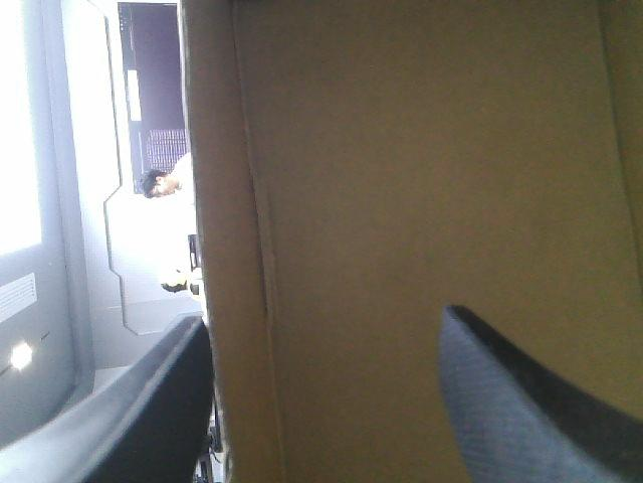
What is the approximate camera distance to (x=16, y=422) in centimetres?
321.3

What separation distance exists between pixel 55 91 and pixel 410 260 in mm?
3796

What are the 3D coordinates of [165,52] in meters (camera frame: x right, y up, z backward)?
(-1.178, 1.268, -3.872)

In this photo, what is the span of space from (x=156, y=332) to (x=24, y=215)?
1332 mm

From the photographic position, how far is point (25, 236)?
315.5cm

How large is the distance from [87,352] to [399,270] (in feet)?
13.54

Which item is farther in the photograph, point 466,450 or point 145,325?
point 145,325

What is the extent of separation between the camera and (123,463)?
0.07m

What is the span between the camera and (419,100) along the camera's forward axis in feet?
0.62

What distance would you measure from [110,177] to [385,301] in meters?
3.80

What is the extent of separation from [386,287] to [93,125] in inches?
149.34

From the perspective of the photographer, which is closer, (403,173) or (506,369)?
(506,369)

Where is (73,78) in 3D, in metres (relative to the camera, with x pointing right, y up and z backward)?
(-1.676, 0.947, -3.453)

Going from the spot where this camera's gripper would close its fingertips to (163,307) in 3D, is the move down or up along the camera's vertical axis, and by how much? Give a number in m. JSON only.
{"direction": "down", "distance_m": 0.679}

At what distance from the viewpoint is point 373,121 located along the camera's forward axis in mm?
187

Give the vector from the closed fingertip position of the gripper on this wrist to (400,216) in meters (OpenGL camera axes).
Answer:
(0.030, 0.031, -0.069)

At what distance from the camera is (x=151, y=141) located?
153.79 inches

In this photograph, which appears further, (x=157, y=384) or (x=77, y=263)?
(x=77, y=263)

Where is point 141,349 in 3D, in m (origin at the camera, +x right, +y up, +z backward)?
(-1.379, -1.042, -3.914)

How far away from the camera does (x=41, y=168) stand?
10.714 feet

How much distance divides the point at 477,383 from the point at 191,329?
59mm

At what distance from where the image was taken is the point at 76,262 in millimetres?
3634

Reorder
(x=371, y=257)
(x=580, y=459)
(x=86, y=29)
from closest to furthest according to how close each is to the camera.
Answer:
(x=580, y=459) → (x=371, y=257) → (x=86, y=29)

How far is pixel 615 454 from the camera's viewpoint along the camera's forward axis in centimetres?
6.1

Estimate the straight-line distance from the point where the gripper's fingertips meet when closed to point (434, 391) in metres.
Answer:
0.09

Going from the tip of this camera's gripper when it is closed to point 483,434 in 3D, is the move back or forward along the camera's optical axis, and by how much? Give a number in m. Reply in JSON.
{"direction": "back", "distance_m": 0.027}

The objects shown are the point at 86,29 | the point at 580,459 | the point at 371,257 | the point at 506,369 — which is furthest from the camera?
the point at 86,29
